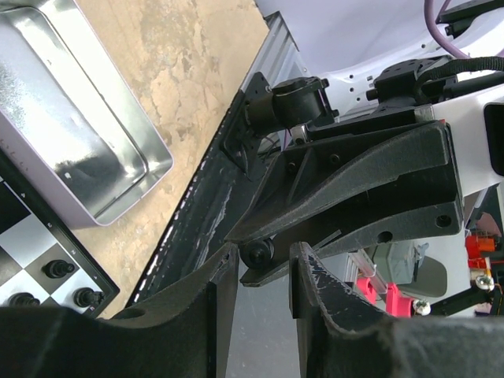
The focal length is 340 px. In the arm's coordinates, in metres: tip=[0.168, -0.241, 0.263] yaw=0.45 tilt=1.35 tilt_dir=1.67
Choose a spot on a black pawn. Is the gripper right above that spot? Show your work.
Black pawn: at (59, 268)
Where the gripper would land: (28, 274)
Offset right in the picture ~ 0.019 m
Offset up in the picture ~ 0.007 m
Picture right, in the arm's axes = (cos(yaw), sin(yaw)) = (cos(0.45), sin(0.45)) = (0.900, 0.435)
Picture up, in the arm's axes = (-sin(yaw), cos(yaw)) = (-0.435, 0.900)
Move = offset right * picture right + offset up * picture up = 0.019 * (0.900, 0.435) + 0.007 * (-0.435, 0.900) = (0.014, 0.015) m
Target = tip + move = (0.168, -0.241) + (0.014, 0.015) = (0.182, -0.226) m
Length of the move = sqrt(0.014**2 + 0.015**2) = 0.021 m
Lined up (within 0.02 m)? 0.021 >= 0.02, so no
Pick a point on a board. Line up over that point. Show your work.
Board: at (9, 234)
Where the gripper would land: (28, 274)
Offset right in the picture ~ -0.021 m
Offset up in the picture ~ 0.029 m
Picture right, in the arm's axes = (cos(yaw), sin(yaw)) = (cos(0.45), sin(0.45)) = (0.900, 0.435)
Picture up, in the arm's axes = (-sin(yaw), cos(yaw)) = (-0.435, 0.900)
Move = offset right * picture right + offset up * picture up = -0.021 * (0.900, 0.435) + 0.029 * (-0.435, 0.900) = (-0.032, 0.017) m
Target = tip + move = (0.168, -0.241) + (-0.032, 0.017) = (0.136, -0.224) m
Length of the move = sqrt((-0.032)**2 + 0.017**2) = 0.036 m
Lined up before moving (within 0.02 m)? 0.036 >= 0.02, so no
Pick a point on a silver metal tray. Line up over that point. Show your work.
Silver metal tray: at (24, 43)
Where the gripper would land: (28, 274)
Offset right in the picture ~ -0.044 m
Offset up in the picture ~ 0.199 m
Picture right, in the arm's axes = (cos(yaw), sin(yaw)) = (cos(0.45), sin(0.45)) = (0.900, 0.435)
Picture up, in the arm's axes = (-sin(yaw), cos(yaw)) = (-0.435, 0.900)
Move = offset right * picture right + offset up * picture up = -0.044 * (0.900, 0.435) + 0.199 * (-0.435, 0.900) = (-0.126, 0.160) m
Target = tip + move = (0.168, -0.241) + (-0.126, 0.160) = (0.042, -0.081) m
Length of the move = sqrt((-0.126)**2 + 0.160**2) = 0.204 m
Lined up before moving (within 0.02 m)? 0.204 >= 0.02, so no
